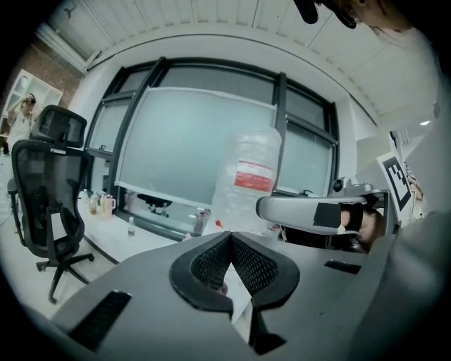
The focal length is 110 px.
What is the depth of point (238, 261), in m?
0.086
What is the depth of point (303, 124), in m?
0.935
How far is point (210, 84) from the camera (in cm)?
103.0
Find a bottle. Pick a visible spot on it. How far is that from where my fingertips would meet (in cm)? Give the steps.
Where the fingertips would meet: pixel (234, 228), depth ~ 11.0 cm
Bottle: pixel (248, 172), depth ~ 39.3 cm
Forward = object depth - fingertip depth = 39.3 - 11.0 = 28.3 cm
Right of the fingertips ~ 7.2 cm
Down from the fingertips ~ -8.0 cm
Straight-line distance = sqrt(forward**2 + right**2 + down**2) = sqrt(28.3**2 + 7.2**2 + (-8.0)**2) = 30.3 cm
